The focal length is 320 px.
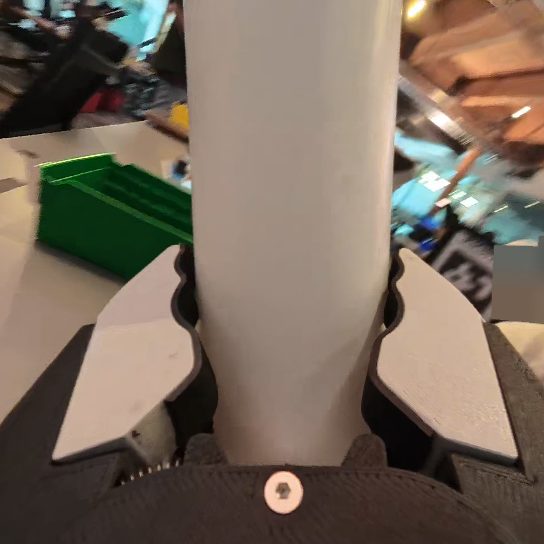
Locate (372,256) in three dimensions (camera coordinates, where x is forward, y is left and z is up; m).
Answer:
(0.096, -0.031, 0.005)

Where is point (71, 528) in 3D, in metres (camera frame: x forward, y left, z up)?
(0.048, 0.028, -0.036)

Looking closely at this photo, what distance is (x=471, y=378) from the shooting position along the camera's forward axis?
0.228 ft

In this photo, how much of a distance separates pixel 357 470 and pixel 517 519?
25 mm

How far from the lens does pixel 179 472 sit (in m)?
0.053

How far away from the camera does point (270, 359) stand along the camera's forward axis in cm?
9.9

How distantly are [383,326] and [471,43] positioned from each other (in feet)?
17.684

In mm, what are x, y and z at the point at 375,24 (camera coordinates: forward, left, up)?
(82, -28, 65)

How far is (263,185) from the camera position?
8.7 centimetres

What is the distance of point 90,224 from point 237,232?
0.409 m

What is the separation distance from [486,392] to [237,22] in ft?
0.346

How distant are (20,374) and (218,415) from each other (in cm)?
26.5

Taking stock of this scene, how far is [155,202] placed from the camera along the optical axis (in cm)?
61.8

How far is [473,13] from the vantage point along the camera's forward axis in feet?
12.925

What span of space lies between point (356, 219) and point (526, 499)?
0.224 feet

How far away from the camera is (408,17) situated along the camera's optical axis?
4738 millimetres

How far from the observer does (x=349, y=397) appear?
0.339 ft

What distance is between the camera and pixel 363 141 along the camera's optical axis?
3.41 inches
